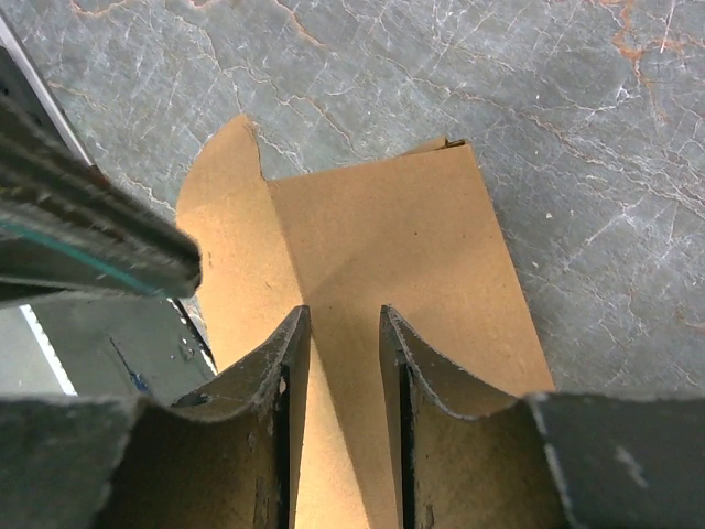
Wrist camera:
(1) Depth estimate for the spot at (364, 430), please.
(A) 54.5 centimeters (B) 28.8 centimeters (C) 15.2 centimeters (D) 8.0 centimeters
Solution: C
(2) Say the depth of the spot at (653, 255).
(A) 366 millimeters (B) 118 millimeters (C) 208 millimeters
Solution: C
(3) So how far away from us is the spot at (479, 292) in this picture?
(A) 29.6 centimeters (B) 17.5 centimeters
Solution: B
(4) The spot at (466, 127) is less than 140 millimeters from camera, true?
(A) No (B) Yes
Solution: A
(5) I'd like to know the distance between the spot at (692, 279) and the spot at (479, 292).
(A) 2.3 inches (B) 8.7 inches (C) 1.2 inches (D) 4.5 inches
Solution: D
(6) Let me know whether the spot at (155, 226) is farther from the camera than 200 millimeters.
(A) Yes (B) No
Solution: B
